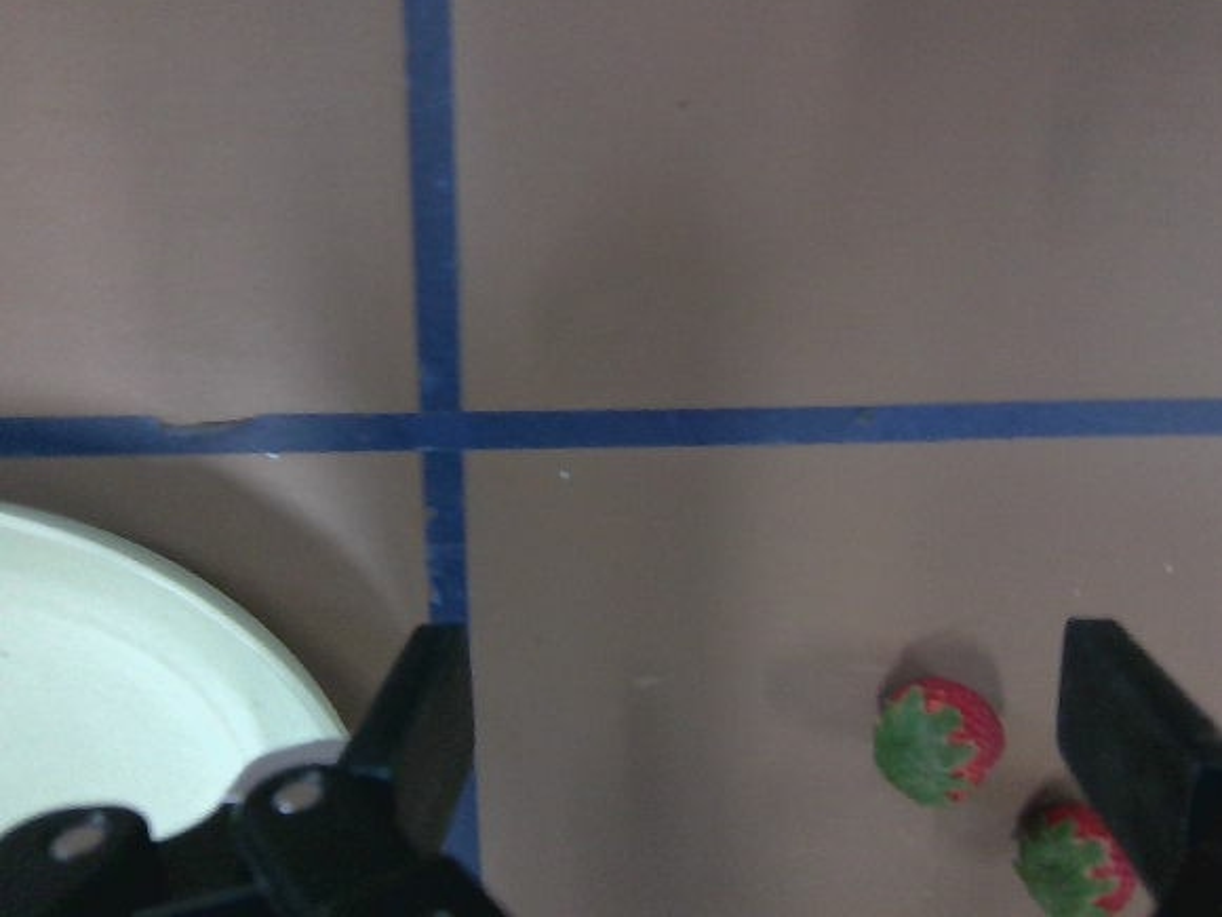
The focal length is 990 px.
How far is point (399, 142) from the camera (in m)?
0.207
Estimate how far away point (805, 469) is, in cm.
24.2
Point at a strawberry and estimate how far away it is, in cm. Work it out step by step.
Pixel: (938, 732)
Edges: (891, 782), (979, 694)
Apparent size = sqrt((979 - 891)^2 + (782 - 694)^2) = 124 px
Actual size: about 3.2 cm
Distance from the camera = focal length * actual size / apparent size = 990 * 3.2 / 124 = 25.5 cm
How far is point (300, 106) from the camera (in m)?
0.202
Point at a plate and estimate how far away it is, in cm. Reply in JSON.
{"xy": [148, 686], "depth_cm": 23.7}
